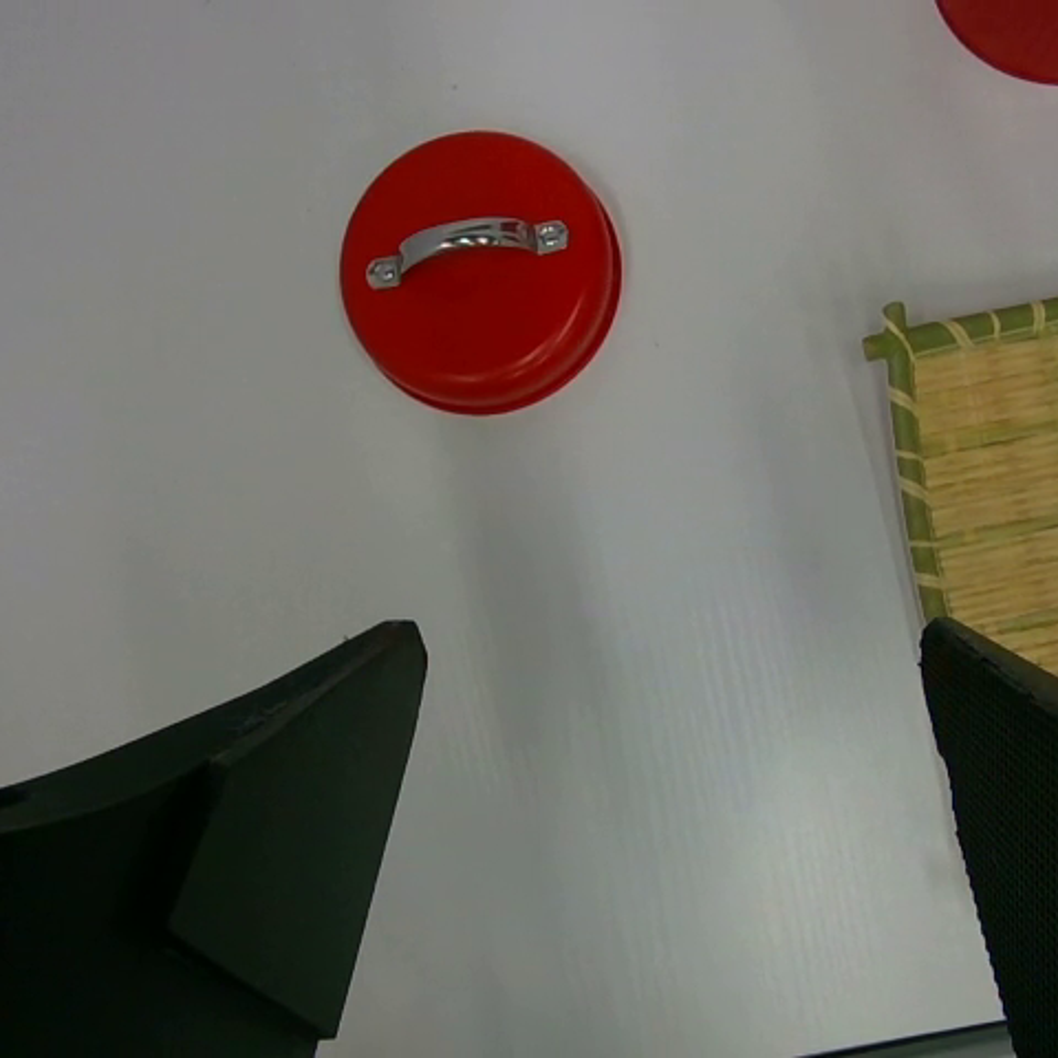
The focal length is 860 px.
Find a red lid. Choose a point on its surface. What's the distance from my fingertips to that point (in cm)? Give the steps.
Where the fingertips would meet: pixel (664, 641), depth ≈ 14.9 cm
Red lid: pixel (483, 309), depth ≈ 31.9 cm
Forward = object depth − fingertip depth = 31.9 − 14.9 = 17.0 cm
Right of the fingertips ≈ -6.6 cm
Down from the fingertips ≈ -10.1 cm
Straight-line distance = √(forward² + right² + down²) = √(17.0² + (-6.6)² + (-10.1)²) = 20.8 cm
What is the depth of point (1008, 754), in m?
0.111
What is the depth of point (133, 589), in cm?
34.9
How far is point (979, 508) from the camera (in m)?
0.313
